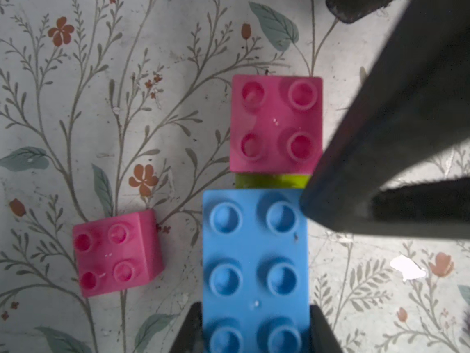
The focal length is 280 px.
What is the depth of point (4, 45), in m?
0.153
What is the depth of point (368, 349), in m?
0.145
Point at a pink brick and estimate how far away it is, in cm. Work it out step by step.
Position in the image: (275, 104)
Edges: (231, 123), (322, 126)
Size in the image = sqrt((322 - 231)^2 + (126 - 123)^2) = 91 px
Real size ≈ 3.0 cm
Depth = focal length * real size / size in the image = 280 * 3.0 / 91 = 9.2 cm
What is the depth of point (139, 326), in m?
0.144
